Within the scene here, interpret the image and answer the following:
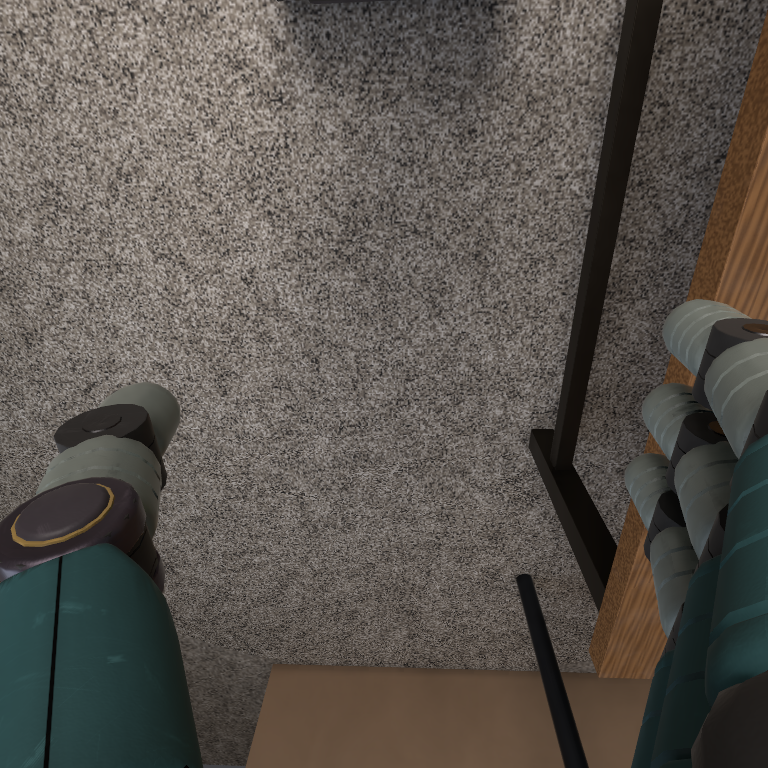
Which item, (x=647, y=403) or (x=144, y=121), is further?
(x=144, y=121)

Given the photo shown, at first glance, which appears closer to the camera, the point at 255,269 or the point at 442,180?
the point at 442,180

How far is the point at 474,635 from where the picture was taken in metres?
2.14

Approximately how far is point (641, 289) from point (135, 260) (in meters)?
1.57

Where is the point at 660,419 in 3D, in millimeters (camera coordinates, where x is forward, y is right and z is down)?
(182, 112, 14)

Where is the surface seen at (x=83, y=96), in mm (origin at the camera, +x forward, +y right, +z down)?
(1214, -812, -777)

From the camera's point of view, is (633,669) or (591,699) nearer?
(633,669)

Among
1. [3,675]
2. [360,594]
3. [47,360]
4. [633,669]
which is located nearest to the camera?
[3,675]

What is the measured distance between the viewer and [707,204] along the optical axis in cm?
126.4

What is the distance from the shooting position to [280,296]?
4.720 feet

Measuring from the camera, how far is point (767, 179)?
1.723 ft

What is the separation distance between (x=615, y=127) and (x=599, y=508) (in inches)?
53.19

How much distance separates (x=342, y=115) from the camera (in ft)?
3.96

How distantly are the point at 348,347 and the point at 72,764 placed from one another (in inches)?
57.11

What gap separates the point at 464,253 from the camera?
135.4 cm

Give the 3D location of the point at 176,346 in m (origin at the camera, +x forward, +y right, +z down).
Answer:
(1.534, -0.708, -0.128)

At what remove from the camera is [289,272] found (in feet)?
4.60

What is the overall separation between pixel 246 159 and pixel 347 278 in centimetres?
43.1

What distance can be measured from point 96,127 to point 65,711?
62.38 inches

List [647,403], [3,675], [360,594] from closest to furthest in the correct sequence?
[3,675], [647,403], [360,594]

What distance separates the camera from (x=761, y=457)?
0.09 metres

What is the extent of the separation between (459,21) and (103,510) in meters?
1.38

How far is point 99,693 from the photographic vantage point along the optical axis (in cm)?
8.0
